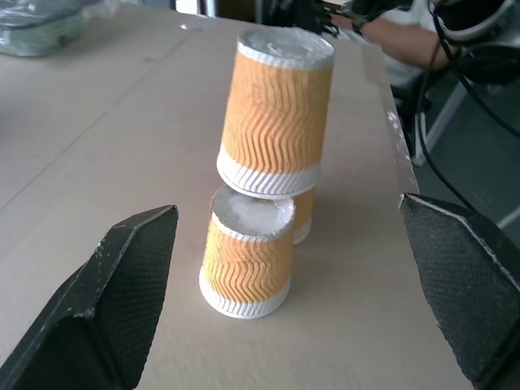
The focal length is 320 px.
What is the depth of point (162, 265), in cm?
8.6
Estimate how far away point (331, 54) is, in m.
0.17
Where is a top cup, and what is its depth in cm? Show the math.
Location: (270, 156)
Edges: (264, 197), (286, 28)
Span in pixels = √((286 - 264)² + (197 - 28)²) = 170 px
Actual span ≈ 9.9 cm
Distance = focal length × actual span / span in pixels = 320 × 9.9 / 170 = 18.6 cm
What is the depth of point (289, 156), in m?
0.18
